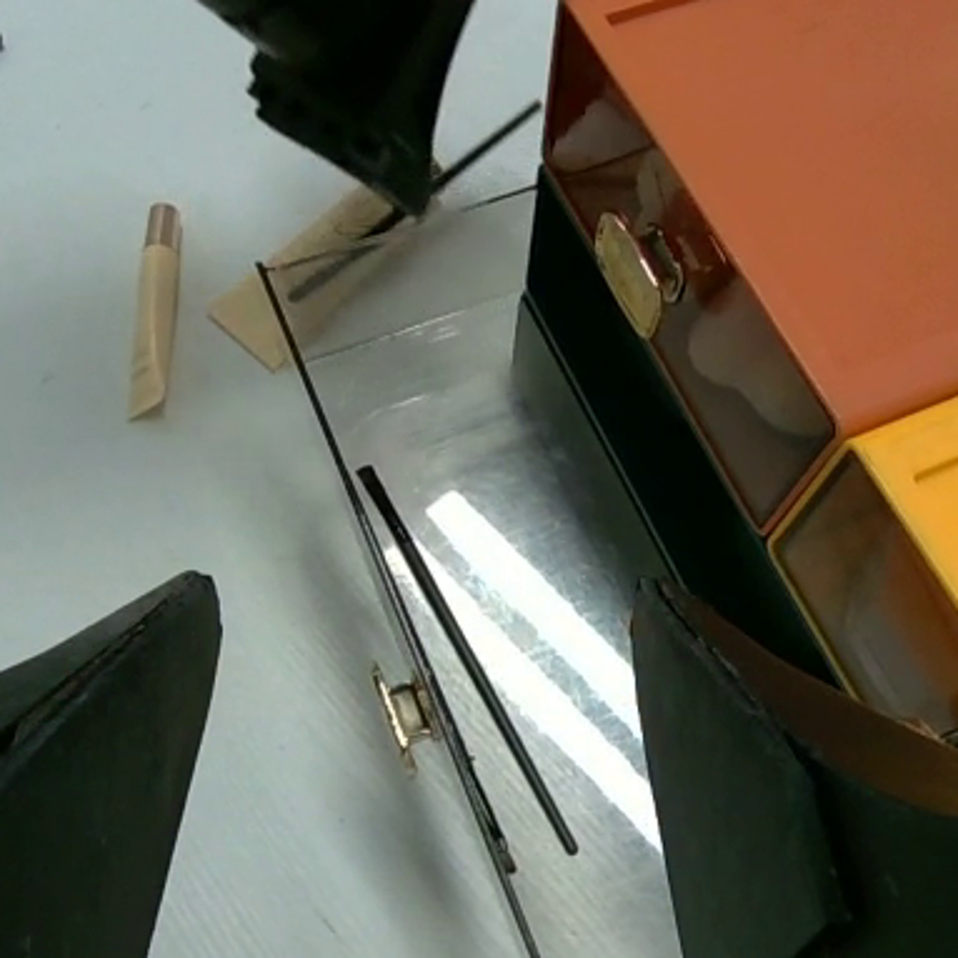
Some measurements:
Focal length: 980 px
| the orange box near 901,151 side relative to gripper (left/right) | right |
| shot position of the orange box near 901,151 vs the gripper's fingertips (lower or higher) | higher |
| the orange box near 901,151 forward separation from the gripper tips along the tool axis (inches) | 6.6 |
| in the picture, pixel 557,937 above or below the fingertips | below |
